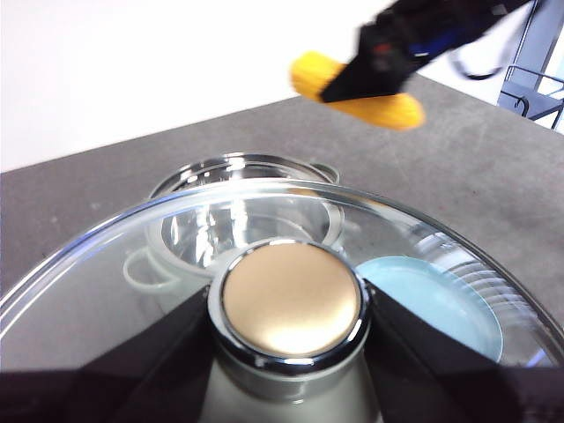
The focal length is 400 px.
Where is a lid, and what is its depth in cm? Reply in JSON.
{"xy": [118, 278], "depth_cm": 16.8}
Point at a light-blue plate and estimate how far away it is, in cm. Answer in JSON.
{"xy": [427, 290], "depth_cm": 16.8}
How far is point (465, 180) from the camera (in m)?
0.766
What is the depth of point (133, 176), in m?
0.762
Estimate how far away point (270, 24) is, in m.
0.921
